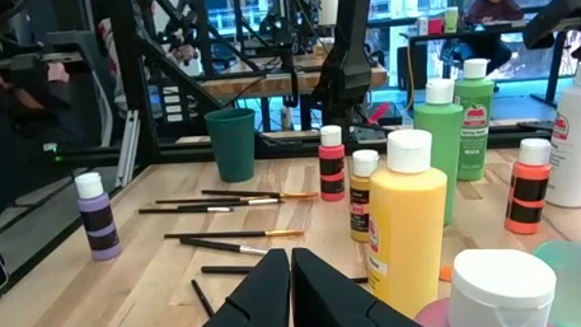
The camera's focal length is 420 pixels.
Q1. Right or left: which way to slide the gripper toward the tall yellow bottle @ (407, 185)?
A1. Confirmed: right.

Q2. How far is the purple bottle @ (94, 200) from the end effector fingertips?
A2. The purple bottle @ (94, 200) is 397 millimeters away.

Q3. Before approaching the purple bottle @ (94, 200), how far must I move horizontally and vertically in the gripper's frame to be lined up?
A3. The in-plane displacement from the gripper axis to the purple bottle @ (94, 200) amounts to 192 millimeters to the left and 104 millimeters down.

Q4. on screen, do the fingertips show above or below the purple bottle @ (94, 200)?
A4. In the photo, the fingertips are below the purple bottle @ (94, 200).

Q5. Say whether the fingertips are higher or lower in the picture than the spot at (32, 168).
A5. In the picture, the fingertips appear lower than the spot at (32, 168).

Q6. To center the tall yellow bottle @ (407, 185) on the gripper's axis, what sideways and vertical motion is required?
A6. Move 83 millimeters to the right and 26 millimeters down.

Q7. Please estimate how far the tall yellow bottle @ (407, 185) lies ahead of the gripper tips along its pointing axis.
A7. Roughly 151 millimeters ahead of the tips.

